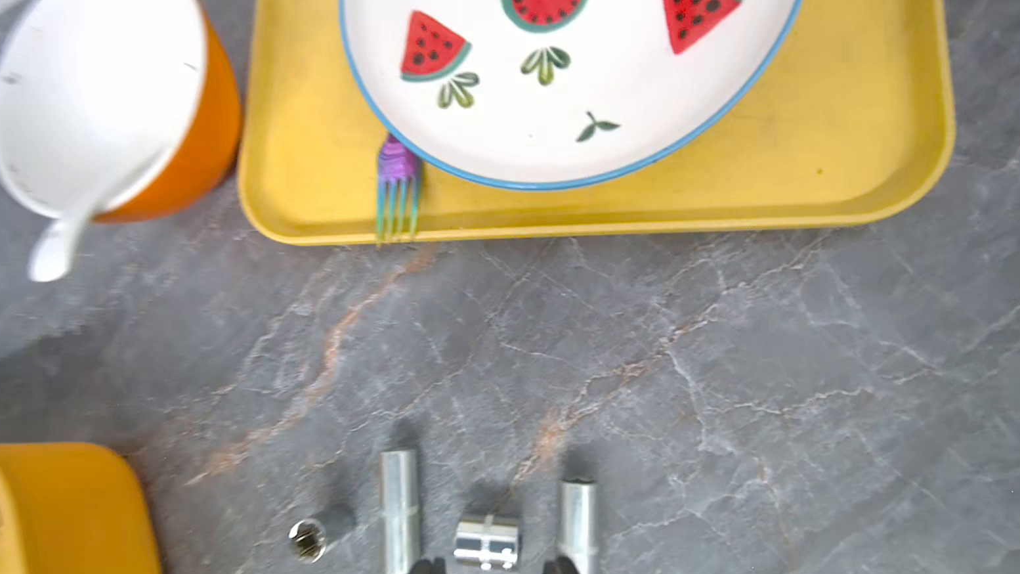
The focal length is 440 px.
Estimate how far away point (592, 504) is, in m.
0.17
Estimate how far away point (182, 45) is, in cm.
22.6
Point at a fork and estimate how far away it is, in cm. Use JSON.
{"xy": [398, 198], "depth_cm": 21.5}
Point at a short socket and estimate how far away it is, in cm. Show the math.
Pixel: (486, 542)
Edge pixels: (455, 538), (519, 546)
Apparent size = √((519 − 455)² + (546 − 538)²) = 64 px
Actual size ≈ 2.6 cm
Depth = focal length × actual size / apparent size = 440 × 2.6 / 64 = 17.9 cm
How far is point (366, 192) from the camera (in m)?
0.22
